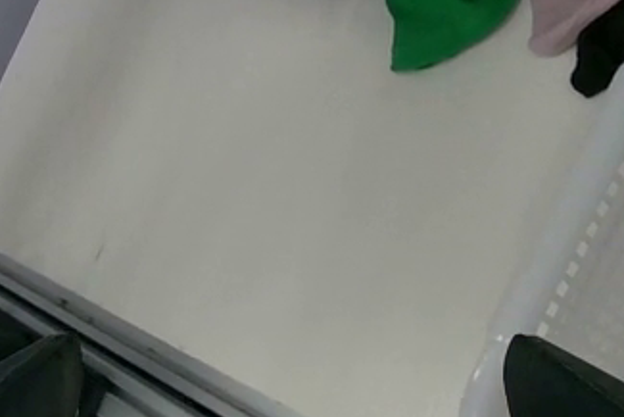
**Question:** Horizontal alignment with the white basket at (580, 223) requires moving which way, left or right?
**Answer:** right

